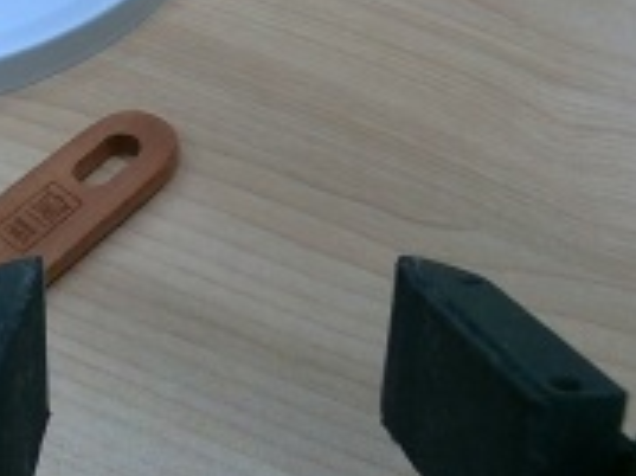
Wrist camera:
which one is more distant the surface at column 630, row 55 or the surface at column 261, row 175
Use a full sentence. From the camera's viewpoint, the farther of the surface at column 630, row 55 and the surface at column 261, row 175 is the surface at column 630, row 55.
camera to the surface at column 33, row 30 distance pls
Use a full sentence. The camera depth at the surface at column 33, row 30 is 20.3 centimetres.
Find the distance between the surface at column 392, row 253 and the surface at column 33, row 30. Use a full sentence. The distance separating the surface at column 392, row 253 and the surface at column 33, row 30 is roughly 11.3 centimetres.
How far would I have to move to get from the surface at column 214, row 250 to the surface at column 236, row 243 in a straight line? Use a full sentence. The real-world distance between the surface at column 214, row 250 and the surface at column 236, row 243 is approximately 0.6 centimetres.
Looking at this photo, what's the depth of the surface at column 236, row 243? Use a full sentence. The estimated depth of the surface at column 236, row 243 from the camera is 18.7 centimetres.
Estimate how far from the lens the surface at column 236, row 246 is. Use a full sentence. From the viewpoint of this photo, the surface at column 236, row 246 is 18.6 centimetres away.
